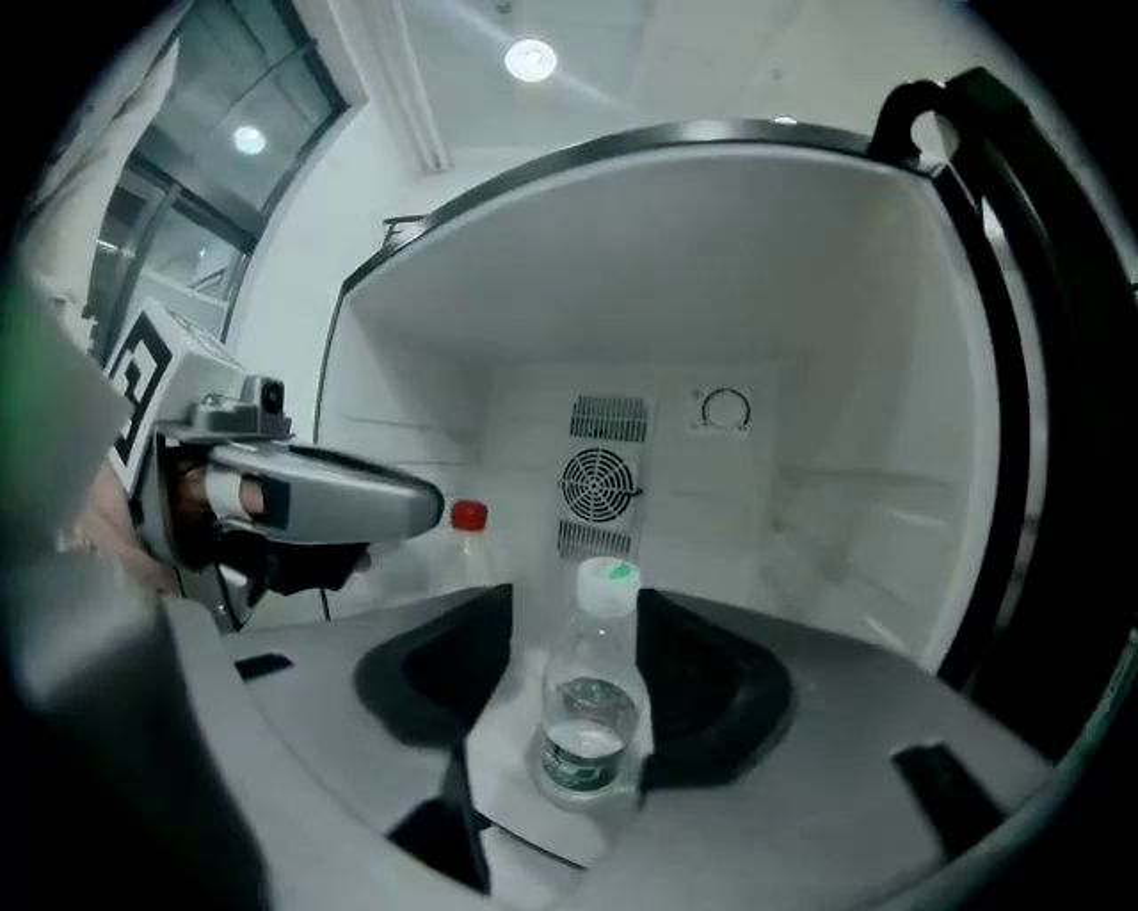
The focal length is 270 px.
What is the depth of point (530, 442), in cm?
33.3
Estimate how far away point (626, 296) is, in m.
0.166
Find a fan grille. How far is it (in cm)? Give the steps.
Location: (598, 488)
Edges: (572, 459), (624, 512)
Apparent size = sqrt((624 - 572)^2 + (512 - 459)^2) = 74 px
Actual size ≈ 8.2 cm
Distance = focal length * actual size / apparent size = 270 * 8.2 / 74 = 29.9 cm
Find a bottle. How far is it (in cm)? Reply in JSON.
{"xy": [464, 564], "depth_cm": 20.7}
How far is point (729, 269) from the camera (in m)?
0.119
